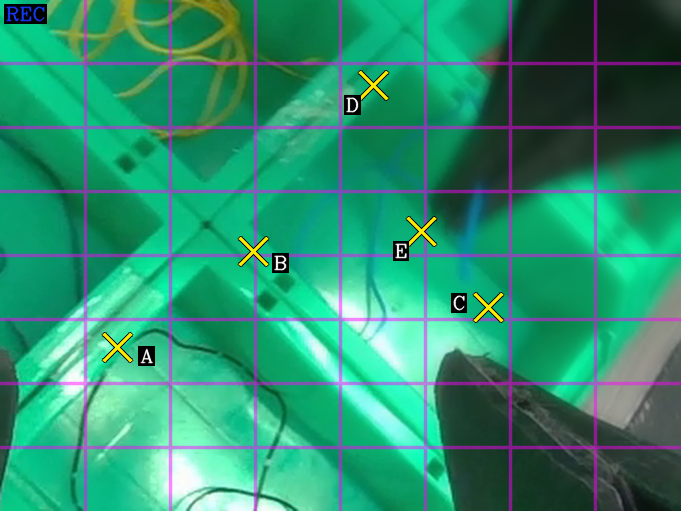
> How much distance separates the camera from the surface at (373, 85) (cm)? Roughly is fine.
32
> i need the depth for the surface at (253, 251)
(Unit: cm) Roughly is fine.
29
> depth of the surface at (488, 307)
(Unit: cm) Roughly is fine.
41
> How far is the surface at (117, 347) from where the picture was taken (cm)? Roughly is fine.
27
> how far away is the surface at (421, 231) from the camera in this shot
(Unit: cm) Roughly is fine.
41
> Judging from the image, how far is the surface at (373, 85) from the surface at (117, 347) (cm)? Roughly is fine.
14
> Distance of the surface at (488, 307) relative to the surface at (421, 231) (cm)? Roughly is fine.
5
